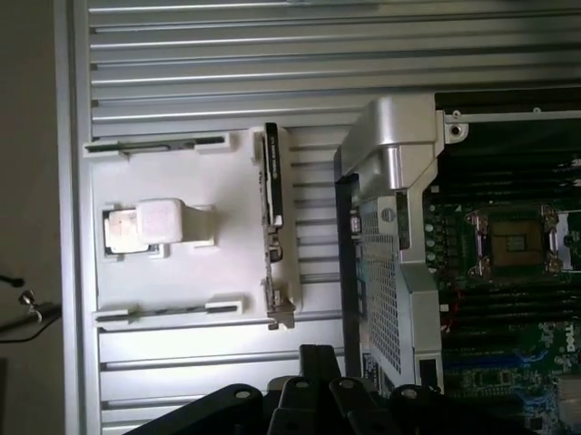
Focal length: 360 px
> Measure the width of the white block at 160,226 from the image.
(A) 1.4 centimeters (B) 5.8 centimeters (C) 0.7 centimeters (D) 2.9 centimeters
(D)
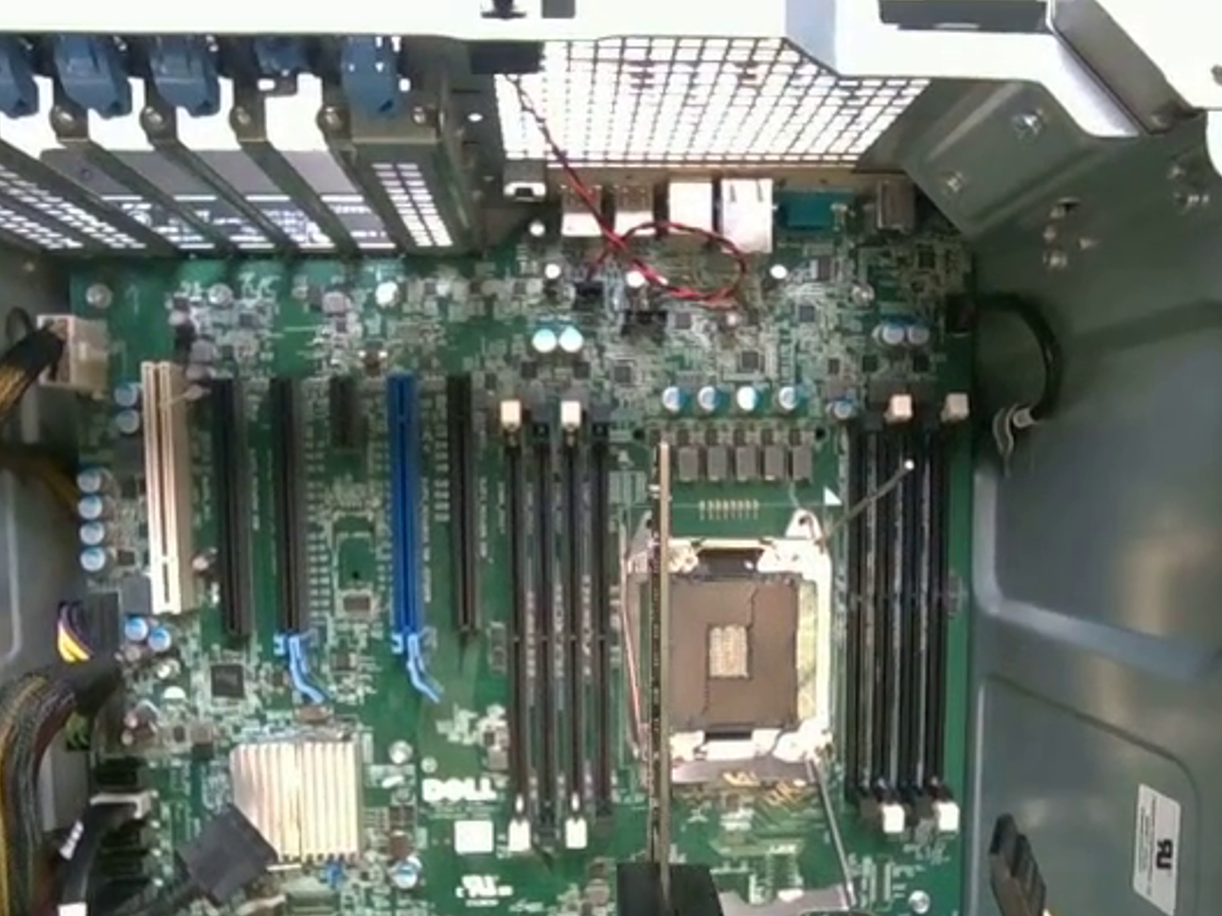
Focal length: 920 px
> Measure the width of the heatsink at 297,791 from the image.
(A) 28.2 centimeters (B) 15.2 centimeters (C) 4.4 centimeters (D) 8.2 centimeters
(C)
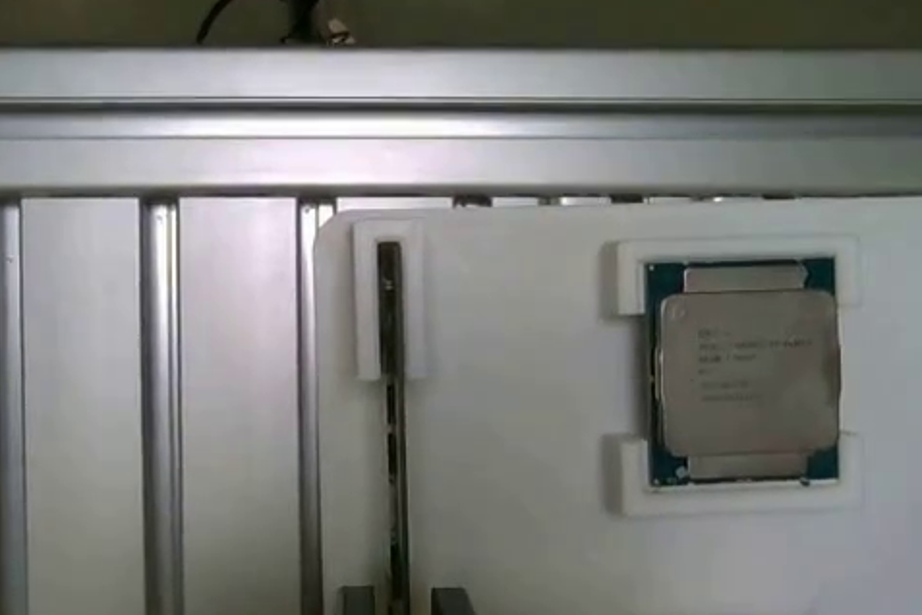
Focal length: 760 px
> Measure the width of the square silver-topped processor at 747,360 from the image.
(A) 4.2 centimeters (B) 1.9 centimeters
(A)
